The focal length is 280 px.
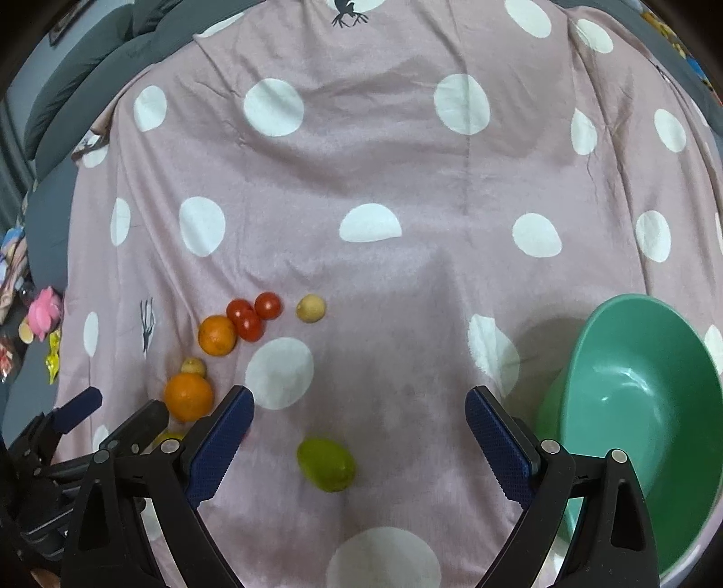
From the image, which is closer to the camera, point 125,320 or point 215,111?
point 215,111

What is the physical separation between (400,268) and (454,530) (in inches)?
8.58

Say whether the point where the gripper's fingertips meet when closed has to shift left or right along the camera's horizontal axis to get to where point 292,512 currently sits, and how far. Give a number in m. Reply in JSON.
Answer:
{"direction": "left", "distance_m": 0.049}

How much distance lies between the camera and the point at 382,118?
23.4 cm

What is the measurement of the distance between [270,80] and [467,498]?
0.396 metres

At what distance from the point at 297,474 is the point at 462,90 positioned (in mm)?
382

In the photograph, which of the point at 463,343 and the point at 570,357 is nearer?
the point at 570,357

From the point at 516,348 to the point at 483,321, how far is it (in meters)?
0.042

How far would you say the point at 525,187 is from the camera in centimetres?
27.7

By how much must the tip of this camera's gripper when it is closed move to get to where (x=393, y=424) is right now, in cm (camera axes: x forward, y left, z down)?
(6.0, -2.3, 4.6)

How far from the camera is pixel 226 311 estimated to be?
11.01 inches

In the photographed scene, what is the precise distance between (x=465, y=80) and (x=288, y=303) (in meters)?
0.303

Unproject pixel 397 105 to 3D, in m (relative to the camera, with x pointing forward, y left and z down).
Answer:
(0.225, -0.037, -0.207)

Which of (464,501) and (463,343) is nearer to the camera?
(464,501)

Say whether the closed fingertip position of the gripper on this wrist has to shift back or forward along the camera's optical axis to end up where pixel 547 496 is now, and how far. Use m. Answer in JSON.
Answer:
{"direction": "back", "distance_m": 0.083}

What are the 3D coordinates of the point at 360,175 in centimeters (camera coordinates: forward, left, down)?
(27.6, 0.0, -14.5)

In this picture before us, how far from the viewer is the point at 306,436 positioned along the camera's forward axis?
0.196 m

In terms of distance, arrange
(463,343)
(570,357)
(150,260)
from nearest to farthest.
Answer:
(570,357), (463,343), (150,260)

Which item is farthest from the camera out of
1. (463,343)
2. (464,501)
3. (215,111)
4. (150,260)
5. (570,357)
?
(150,260)

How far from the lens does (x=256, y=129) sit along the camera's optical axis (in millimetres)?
235

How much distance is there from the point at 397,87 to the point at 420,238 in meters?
0.163

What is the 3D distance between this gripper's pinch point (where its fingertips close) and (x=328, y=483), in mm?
79

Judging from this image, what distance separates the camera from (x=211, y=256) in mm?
273

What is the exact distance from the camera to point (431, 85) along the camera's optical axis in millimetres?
208

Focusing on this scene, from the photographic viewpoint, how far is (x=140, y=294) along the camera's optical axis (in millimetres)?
263

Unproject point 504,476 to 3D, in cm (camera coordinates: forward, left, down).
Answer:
(7.2, -4.8, 5.6)

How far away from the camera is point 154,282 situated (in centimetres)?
25.4
